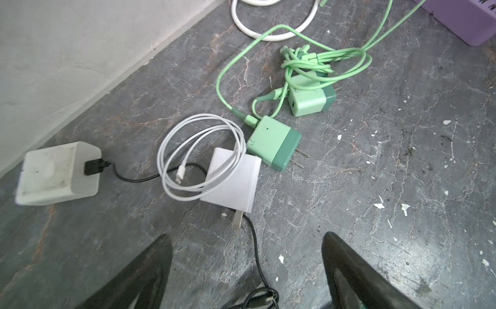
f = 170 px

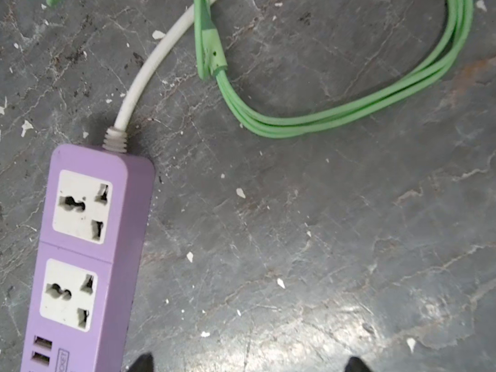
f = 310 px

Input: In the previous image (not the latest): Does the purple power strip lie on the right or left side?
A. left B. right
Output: B
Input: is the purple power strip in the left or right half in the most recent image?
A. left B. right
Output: A
